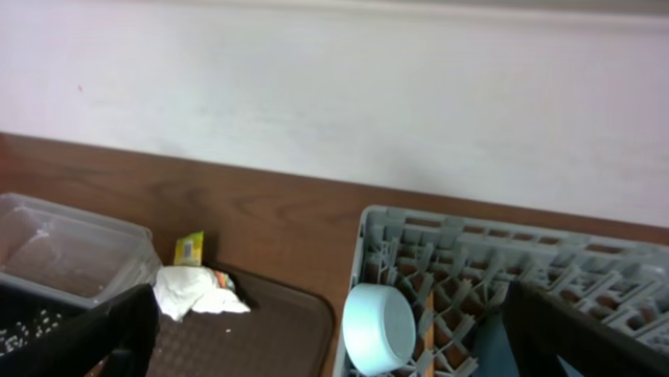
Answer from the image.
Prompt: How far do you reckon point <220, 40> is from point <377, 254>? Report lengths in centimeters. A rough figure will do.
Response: Straight line: 45 centimeters.

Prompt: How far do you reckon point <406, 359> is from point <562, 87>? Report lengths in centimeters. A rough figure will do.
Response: Straight line: 45 centimeters.

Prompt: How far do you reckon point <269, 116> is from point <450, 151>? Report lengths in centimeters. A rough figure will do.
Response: Straight line: 35 centimeters.

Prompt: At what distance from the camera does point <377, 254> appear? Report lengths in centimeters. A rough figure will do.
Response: I'd estimate 60 centimeters.

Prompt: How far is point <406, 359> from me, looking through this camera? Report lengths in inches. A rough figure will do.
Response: It's roughly 17 inches from the lens.

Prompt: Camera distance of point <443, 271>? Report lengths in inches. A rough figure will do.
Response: Approximately 23 inches.

